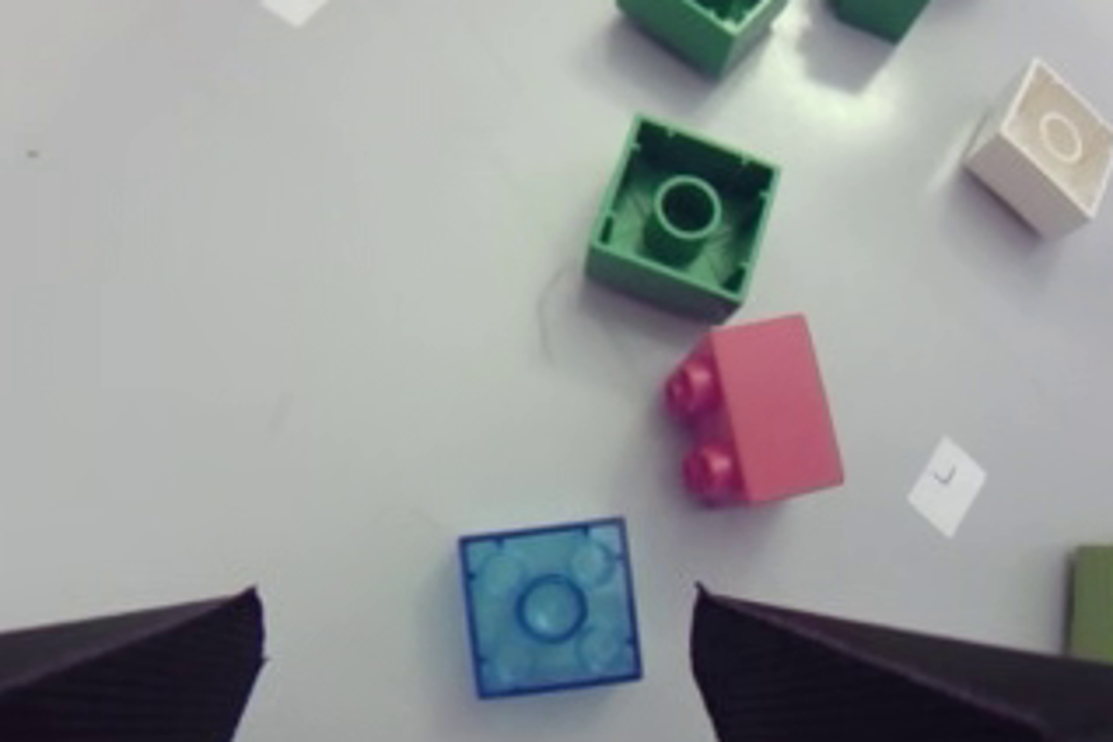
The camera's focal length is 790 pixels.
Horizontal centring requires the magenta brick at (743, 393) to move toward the left.
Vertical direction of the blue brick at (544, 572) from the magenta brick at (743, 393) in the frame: down
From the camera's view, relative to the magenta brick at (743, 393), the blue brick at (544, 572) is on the left.
